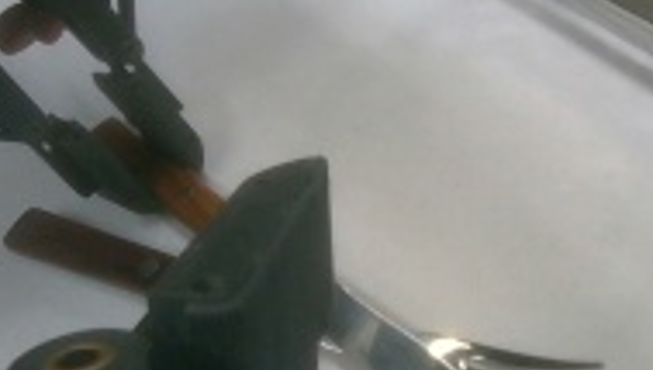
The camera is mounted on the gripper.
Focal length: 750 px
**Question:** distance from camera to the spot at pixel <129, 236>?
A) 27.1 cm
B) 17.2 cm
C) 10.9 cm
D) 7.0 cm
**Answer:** A

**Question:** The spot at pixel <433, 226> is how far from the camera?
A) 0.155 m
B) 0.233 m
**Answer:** B

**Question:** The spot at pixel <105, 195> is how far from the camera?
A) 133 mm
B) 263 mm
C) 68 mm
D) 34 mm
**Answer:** B

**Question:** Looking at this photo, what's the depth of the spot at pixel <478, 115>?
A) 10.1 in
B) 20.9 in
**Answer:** A

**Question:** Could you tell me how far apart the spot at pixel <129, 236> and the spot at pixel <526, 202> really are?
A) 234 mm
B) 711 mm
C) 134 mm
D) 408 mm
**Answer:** C

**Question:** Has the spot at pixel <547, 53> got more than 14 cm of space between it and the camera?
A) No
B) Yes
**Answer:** B

